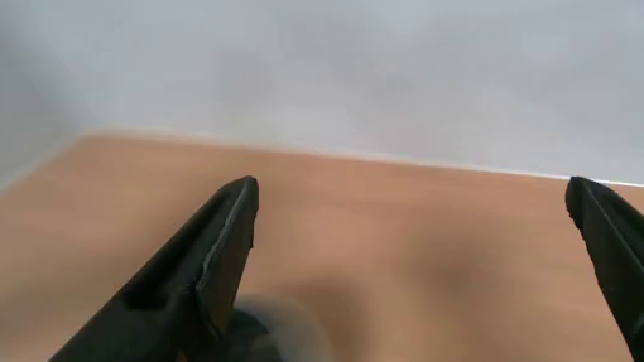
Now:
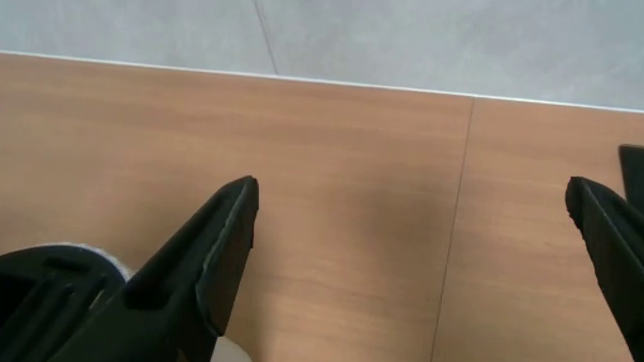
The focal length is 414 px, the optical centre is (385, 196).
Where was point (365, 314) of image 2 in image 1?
out of view
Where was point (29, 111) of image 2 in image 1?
[157, 184]
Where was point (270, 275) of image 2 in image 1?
[360, 339]
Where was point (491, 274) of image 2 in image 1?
[569, 349]
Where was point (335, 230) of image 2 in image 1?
[417, 299]
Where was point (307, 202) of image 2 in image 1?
[391, 272]
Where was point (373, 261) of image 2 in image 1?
[453, 331]
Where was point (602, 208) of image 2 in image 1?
on the gripper
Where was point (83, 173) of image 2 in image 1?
hidden
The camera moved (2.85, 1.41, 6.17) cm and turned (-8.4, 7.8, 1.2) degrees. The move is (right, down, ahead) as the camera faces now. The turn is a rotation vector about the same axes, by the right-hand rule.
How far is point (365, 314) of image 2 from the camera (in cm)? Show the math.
Match in image 1: out of view, so can't triangulate
Depth ≈ 41.9 cm
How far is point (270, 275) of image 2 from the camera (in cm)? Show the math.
Match in image 1: (360, 339)
Lens distortion: small
Corrected for the turn = (360, 339) rotated by (8.4, -7.8, -1.2) degrees = (307, 277)
Parallax in x = 307 - 270 = 37 px
Pixels from centre = 307 - 385 = -78 px
Depth = (focal length * move right - pixels from centre * move ahead) / parallax = (414 * 2.85 - (-78) * 6.17) / 37 = (1179.9 - (-481.26)) / 37 = 1661.16 / 37 = 44.9 cm
